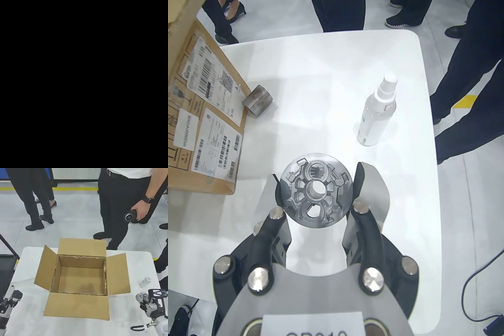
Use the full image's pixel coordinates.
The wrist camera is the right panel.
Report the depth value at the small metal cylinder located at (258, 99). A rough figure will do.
Approximately 11 inches
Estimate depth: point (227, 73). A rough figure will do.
Approximately 9 inches
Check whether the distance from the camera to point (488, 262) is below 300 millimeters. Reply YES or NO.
NO
